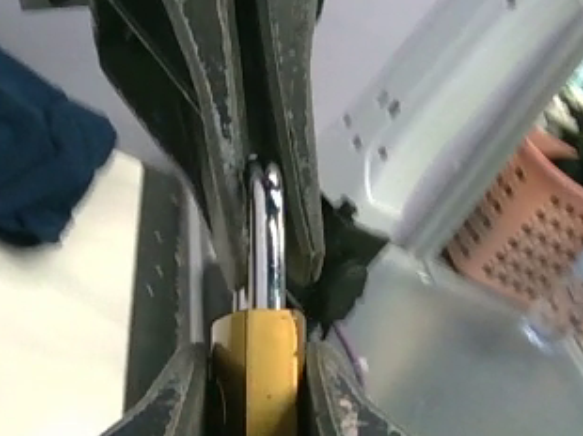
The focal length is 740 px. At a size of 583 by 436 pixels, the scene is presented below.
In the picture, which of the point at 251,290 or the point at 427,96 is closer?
the point at 251,290

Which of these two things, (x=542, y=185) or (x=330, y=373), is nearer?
(x=330, y=373)

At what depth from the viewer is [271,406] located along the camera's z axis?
12.0 centimetres

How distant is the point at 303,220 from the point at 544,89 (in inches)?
27.67

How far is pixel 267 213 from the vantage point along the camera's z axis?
140 millimetres

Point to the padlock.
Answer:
(258, 431)

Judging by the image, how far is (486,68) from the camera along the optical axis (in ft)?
1.428

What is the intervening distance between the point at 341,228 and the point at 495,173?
0.429 metres

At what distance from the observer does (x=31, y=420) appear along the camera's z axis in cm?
39.4

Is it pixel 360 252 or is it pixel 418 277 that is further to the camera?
pixel 418 277

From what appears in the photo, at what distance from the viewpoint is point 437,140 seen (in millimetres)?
451

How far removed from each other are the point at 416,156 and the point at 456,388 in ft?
0.995

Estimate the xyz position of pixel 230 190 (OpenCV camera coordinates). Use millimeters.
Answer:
(-12, -5, 142)

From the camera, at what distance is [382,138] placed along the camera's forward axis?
0.446 metres

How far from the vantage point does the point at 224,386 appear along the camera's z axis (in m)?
0.124

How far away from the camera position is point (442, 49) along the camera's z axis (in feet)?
1.443

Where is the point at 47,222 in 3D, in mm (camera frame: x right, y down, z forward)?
(-175, 4, 522)

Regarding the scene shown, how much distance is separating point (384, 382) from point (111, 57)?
48.6 cm
